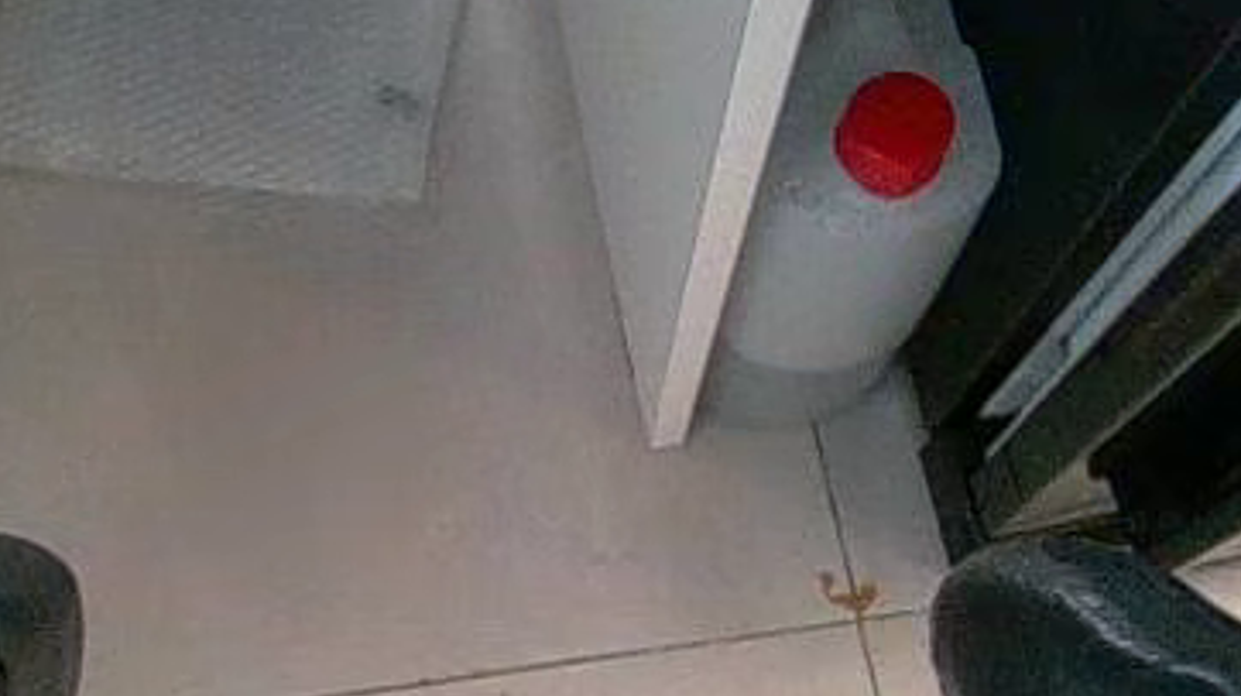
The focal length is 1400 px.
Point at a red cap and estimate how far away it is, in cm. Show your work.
Location: (893, 132)
Edge pixels: (867, 189), (924, 76)
Apparent size = √((924 - 867)² + (189 - 76)²) = 127 px
True size ≈ 4.4 cm
Depth = focal length · true size / apparent size = 1400 · 4.4 / 127 = 48.5 cm
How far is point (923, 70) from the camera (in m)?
0.52
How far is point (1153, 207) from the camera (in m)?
0.48
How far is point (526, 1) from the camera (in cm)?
81.0
